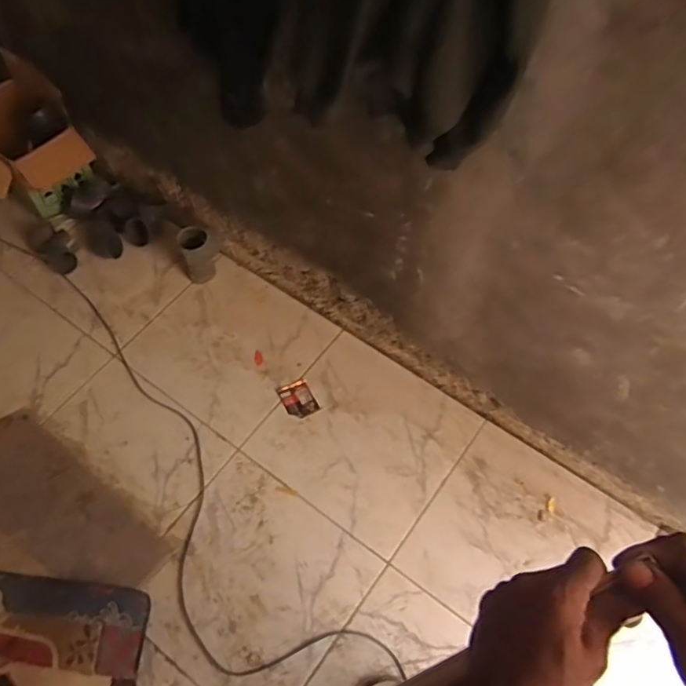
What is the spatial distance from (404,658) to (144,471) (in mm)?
825

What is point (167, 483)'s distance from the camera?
4.647ft

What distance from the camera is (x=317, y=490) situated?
4.696 ft

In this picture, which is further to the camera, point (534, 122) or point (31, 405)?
point (31, 405)

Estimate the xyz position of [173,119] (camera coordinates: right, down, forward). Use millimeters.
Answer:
(-456, -584, 1471)

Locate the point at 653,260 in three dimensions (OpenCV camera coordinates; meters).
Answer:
(0.492, -0.124, 0.931)

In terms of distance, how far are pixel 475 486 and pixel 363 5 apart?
114.5 centimetres

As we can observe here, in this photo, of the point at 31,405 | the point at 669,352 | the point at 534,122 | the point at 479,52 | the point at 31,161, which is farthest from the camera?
the point at 31,161

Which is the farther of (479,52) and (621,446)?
(621,446)

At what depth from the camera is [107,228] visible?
1.831 meters

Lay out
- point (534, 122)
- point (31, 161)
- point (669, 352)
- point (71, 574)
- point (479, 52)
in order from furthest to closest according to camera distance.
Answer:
point (31, 161) > point (71, 574) > point (669, 352) > point (534, 122) > point (479, 52)

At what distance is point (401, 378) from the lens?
64.65 inches

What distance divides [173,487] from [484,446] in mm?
874

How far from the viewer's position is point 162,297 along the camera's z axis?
1.731 metres

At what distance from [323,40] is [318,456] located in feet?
3.254

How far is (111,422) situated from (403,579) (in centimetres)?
91.7

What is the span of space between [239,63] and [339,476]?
993 millimetres

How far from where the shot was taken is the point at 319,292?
1.673m

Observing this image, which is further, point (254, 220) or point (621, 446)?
point (254, 220)

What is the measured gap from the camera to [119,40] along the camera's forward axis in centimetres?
137.9

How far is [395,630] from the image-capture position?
4.187ft

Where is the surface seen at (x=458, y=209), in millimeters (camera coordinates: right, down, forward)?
(214, -246, 1080)

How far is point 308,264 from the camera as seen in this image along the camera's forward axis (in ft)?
5.147
